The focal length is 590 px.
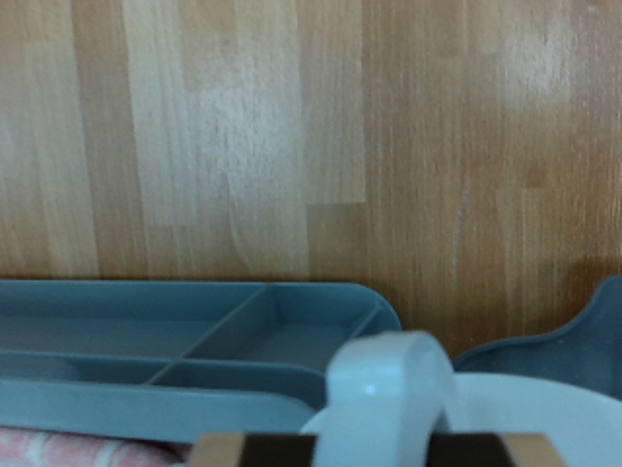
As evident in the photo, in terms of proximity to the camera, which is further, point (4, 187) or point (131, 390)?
point (4, 187)

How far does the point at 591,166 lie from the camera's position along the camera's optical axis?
0.235 m

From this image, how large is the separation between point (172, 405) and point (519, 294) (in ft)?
0.505

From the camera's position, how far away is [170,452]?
0.548 ft

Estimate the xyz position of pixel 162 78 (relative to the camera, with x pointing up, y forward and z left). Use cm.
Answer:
(7.0, 27.0, 7.2)

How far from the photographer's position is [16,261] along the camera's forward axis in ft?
1.000

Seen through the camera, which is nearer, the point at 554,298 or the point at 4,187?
the point at 554,298

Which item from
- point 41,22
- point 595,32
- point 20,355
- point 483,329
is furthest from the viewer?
point 41,22

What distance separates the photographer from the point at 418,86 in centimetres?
24.5

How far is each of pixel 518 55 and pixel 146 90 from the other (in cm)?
16.1

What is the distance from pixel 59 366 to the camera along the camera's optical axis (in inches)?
7.36

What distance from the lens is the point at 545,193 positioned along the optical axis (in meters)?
0.240

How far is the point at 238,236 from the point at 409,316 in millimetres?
86

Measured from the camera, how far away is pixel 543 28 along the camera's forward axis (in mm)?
231

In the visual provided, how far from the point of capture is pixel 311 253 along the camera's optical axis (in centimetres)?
26.7

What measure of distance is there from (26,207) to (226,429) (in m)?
0.199

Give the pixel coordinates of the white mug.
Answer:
(401, 390)

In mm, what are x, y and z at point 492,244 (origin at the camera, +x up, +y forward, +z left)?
(-5, 248, -72)
